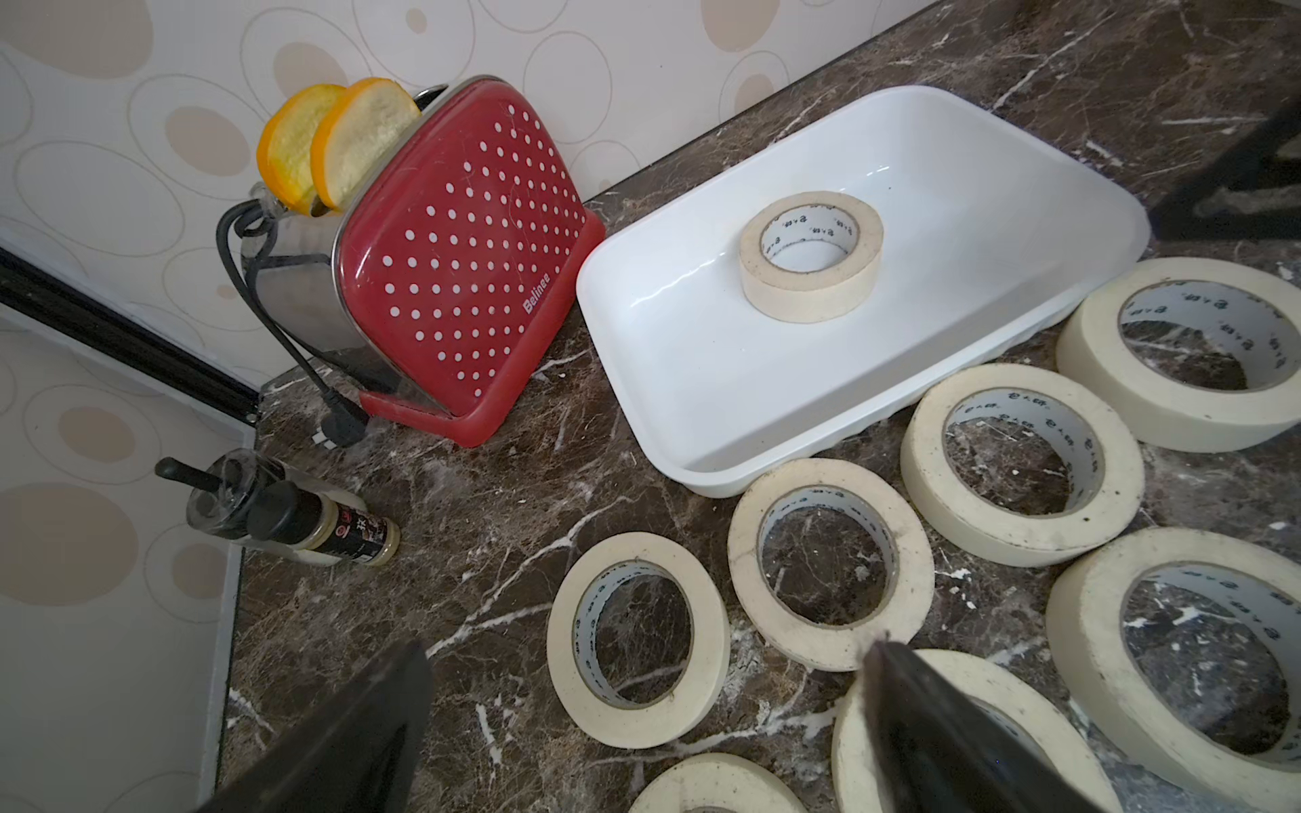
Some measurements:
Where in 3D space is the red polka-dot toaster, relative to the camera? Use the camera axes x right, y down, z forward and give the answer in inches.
(-5.4, -4.8, 13.9)
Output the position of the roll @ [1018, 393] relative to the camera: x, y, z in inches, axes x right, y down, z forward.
(9.4, -0.3, 11.5)
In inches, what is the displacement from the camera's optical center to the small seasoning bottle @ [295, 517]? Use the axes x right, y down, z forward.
(-9.8, 2.9, 12.8)
